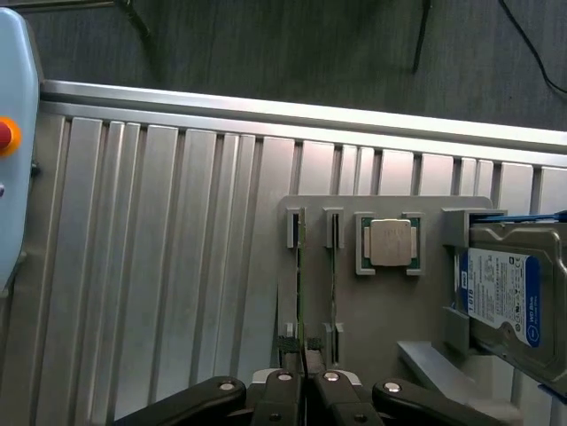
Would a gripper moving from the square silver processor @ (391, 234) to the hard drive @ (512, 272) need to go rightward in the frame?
Yes.
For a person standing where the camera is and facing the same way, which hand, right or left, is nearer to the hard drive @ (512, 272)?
Right.
